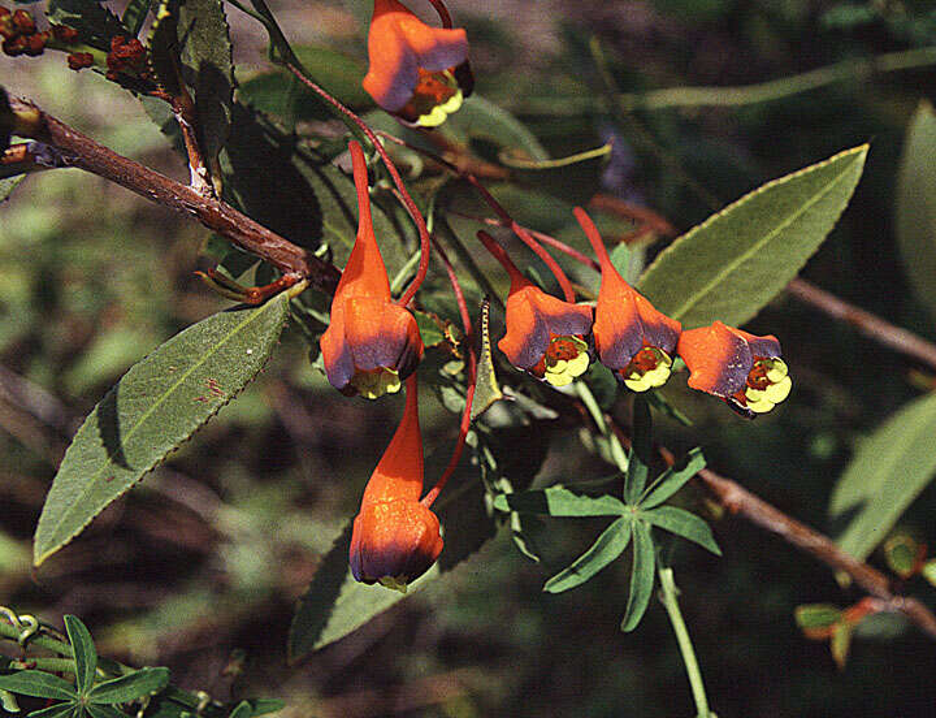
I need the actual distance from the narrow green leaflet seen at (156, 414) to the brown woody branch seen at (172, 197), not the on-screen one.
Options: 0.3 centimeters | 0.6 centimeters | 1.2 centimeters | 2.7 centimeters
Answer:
2.7 centimeters
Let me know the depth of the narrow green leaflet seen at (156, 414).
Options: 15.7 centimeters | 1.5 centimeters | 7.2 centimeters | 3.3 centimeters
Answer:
15.7 centimeters
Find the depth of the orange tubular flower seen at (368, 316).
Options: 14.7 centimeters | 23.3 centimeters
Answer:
14.7 centimeters
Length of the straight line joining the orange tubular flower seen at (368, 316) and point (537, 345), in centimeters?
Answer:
2.1 centimeters
